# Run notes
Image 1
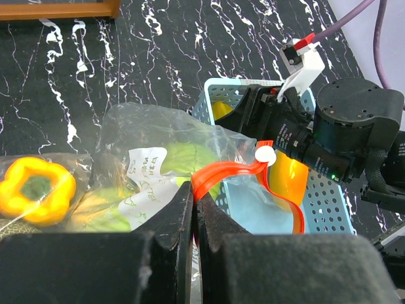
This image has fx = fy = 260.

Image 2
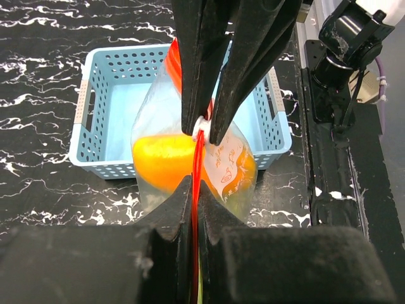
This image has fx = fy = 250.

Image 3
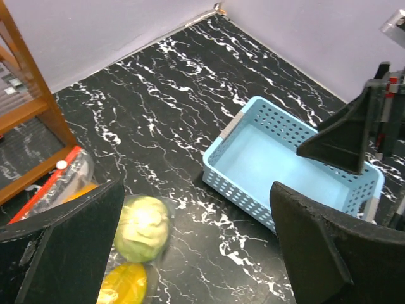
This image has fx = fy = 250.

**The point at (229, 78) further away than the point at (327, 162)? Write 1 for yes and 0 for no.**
1

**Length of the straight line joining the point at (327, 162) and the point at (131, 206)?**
0.274m

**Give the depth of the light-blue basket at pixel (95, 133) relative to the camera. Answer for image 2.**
0.385m

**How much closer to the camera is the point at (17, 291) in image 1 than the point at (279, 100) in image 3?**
0.616m

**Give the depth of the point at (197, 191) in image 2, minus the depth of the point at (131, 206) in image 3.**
-0.248m

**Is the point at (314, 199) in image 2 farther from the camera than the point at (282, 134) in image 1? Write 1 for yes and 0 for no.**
1

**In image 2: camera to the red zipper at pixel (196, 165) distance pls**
0.135m

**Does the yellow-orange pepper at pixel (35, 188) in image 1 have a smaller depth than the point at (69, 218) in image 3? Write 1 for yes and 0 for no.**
0

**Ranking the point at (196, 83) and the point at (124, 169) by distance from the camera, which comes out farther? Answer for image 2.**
The point at (124, 169)

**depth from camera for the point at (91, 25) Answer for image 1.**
0.418m

